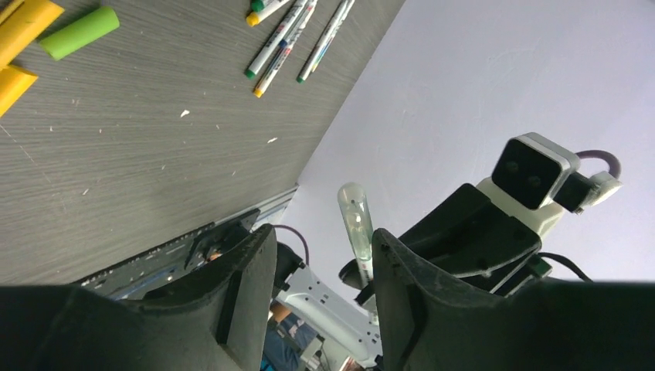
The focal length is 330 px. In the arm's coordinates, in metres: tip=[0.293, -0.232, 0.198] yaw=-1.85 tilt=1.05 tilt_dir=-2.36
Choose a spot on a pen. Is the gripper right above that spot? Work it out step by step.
Pen: pixel (292, 18)
Spot straight below the gripper: (46, 47)
Error right in the picture: about 0.188 m
Error up in the picture: about -0.150 m (as if seen from straight overhead; perspective puts the point's pixel above the landing spot)
Picture right, in the arm's axes = (cos(yaw), sin(yaw)) = (cos(-1.85), sin(-1.85)) = (-0.276, -0.961)
Picture up, in the arm's axes = (-sin(yaw), cos(yaw)) = (0.961, -0.276)
Move = error right * picture right + error up * picture up = 0.188 * (-0.276, -0.961) + (-0.150) * (0.961, -0.276) = (-0.196, -0.139) m
New position = tip + move = (0.293, -0.232) + (-0.196, -0.139) = (0.097, -0.371) m
Distance to move = sqrt((-0.196)^2 + (-0.139)^2) = 0.240 m
Lined up (within 0.02 m)? 0.240 >= 0.02, so no
